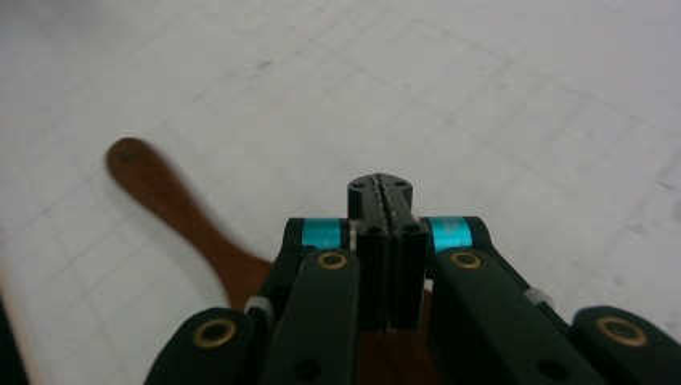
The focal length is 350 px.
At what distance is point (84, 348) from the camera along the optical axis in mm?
135

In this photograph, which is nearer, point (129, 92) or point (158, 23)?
point (129, 92)

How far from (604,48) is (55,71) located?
0.33m

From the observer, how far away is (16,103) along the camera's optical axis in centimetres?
22.3

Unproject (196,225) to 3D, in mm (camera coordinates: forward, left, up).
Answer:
(153, 63, -15)

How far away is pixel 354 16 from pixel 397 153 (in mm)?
104

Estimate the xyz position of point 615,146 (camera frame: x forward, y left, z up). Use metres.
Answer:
(0.138, -0.110, 0.018)

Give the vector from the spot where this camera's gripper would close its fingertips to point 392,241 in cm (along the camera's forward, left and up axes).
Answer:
(-3.6, -0.3, -0.4)

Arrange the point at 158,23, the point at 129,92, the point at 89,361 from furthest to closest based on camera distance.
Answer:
the point at 158,23, the point at 129,92, the point at 89,361

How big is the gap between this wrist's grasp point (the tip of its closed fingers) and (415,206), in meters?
0.04

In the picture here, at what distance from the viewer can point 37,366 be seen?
0.13 meters

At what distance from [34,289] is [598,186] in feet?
0.78

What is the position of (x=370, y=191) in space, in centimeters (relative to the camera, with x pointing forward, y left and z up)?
(9.1, -0.8, 0.0)

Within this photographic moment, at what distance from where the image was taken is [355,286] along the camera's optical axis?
0.06 meters

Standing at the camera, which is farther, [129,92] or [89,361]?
[129,92]

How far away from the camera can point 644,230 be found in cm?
12.1

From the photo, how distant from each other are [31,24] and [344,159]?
29.3 cm

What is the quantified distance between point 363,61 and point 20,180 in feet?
0.64

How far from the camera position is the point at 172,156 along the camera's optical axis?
0.581ft

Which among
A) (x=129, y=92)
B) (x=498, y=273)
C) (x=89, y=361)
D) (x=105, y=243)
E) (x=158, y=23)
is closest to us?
(x=498, y=273)

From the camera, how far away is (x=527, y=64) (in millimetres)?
167

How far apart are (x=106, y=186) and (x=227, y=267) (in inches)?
3.39

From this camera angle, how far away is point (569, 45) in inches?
6.63

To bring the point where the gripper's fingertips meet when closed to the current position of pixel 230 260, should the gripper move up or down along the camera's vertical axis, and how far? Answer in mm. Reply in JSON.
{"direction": "down", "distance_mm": 22}

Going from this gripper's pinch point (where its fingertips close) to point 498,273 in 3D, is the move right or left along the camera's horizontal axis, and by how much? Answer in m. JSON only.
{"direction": "right", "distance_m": 0.020}

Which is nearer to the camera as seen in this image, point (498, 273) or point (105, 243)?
point (498, 273)

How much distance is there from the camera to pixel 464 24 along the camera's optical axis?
0.19 metres
